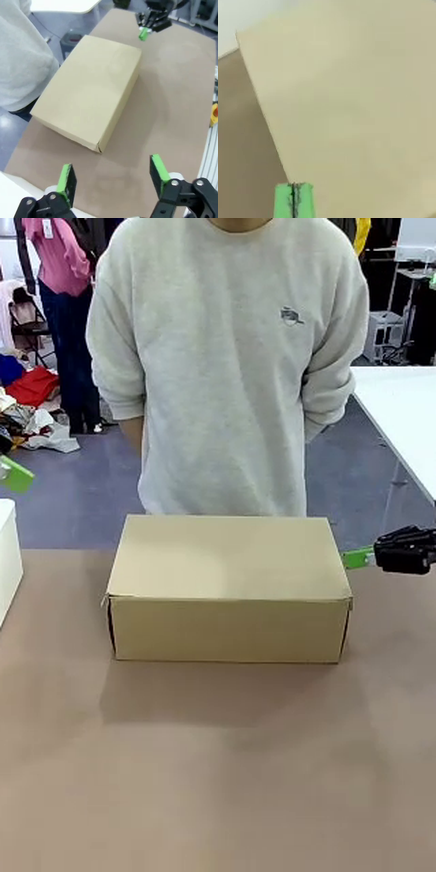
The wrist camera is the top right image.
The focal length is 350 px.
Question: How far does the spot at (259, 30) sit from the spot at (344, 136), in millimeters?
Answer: ~229 millimeters

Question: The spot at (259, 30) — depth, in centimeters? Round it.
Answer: ~42 centimeters

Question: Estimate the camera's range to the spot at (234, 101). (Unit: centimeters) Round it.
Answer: ~51 centimeters

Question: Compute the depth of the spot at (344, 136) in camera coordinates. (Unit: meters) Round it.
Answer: ~0.25 meters

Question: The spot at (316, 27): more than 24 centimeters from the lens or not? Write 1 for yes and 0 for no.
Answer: 1

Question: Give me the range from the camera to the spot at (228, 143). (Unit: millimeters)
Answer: ~452 millimeters

